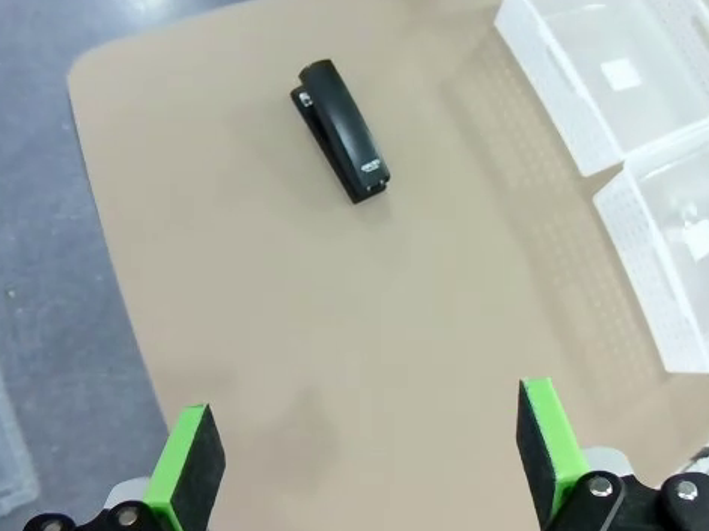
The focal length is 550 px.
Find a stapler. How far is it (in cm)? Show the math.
Pixel: (343, 131)
Edges: (305, 68), (377, 195)
Apparent size = sqrt((377 - 305)^2 + (195 - 68)^2) = 146 px
True size: about 12.0 cm
Depth = focal length * true size / apparent size = 550 * 12.0 / 146 = 45.2 cm
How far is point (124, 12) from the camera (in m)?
1.544
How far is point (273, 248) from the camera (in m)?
0.445
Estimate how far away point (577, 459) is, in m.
0.096
